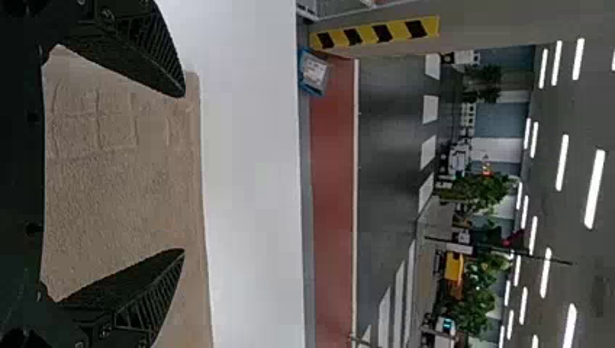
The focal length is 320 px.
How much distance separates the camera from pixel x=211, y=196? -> 0.35 m.
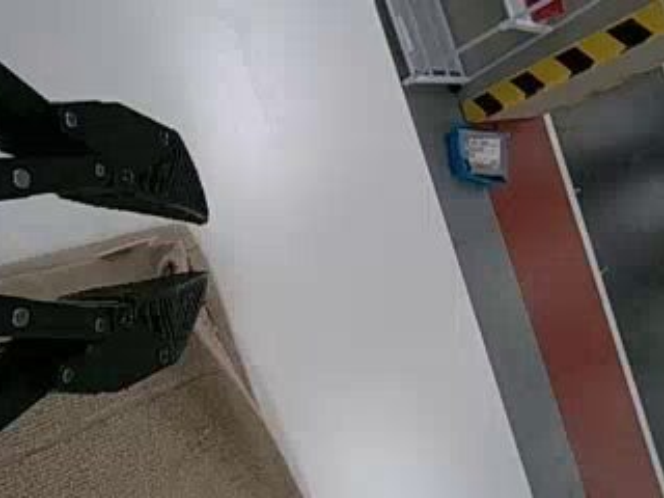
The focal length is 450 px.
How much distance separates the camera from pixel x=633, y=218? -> 3.19 m.
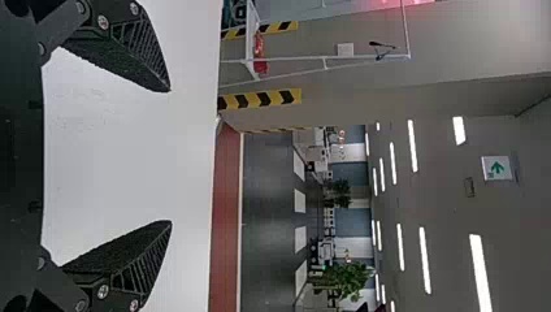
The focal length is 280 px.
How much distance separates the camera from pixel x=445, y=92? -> 2.14 m.
